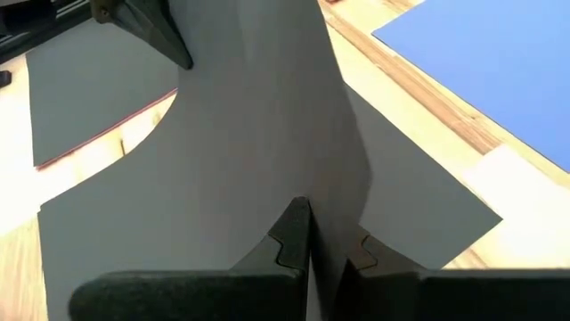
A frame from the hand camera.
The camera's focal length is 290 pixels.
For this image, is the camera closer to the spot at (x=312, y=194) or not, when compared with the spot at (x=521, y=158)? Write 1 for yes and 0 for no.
1
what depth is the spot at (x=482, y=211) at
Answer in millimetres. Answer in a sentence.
It's about 190 millimeters away.
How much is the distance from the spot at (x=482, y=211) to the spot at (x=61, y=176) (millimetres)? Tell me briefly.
Close to 364 millimeters.
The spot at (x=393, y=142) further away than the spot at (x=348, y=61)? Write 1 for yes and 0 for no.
0
